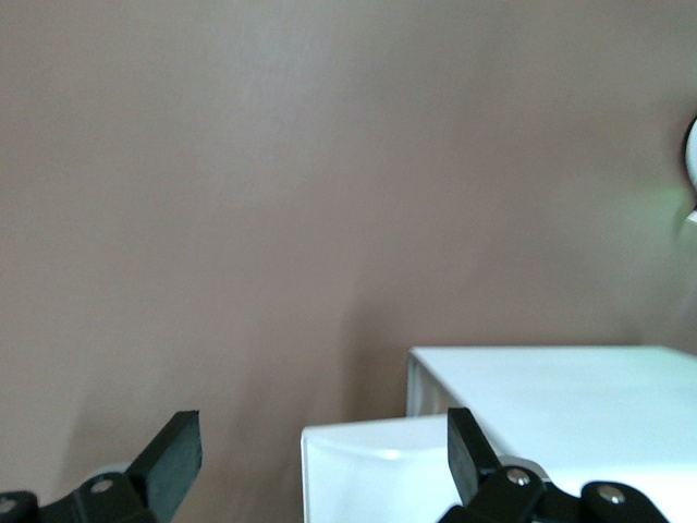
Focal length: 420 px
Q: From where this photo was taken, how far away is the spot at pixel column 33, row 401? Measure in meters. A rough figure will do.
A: 0.46
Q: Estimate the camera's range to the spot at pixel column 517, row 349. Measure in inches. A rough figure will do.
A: 21
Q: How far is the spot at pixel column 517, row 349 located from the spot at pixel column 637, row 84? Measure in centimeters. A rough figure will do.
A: 38
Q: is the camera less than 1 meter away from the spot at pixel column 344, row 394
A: yes
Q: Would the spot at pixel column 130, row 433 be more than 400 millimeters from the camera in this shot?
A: yes
